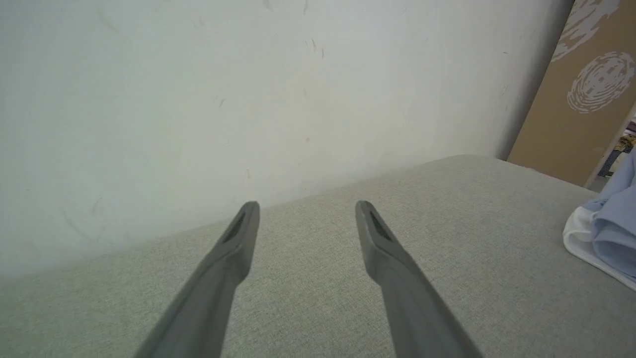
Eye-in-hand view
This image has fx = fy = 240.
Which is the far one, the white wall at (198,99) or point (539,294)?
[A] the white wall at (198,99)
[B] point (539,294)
[A]
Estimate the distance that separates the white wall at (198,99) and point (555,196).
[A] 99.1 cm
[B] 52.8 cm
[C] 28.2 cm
[B]
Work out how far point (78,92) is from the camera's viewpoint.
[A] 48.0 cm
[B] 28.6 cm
[B]
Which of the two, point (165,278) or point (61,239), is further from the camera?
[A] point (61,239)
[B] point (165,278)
[A]
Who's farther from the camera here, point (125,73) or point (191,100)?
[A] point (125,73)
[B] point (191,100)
[B]
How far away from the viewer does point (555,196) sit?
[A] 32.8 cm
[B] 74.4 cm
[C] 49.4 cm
[A]
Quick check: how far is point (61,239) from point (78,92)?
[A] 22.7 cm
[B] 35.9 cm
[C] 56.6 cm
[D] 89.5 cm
[A]
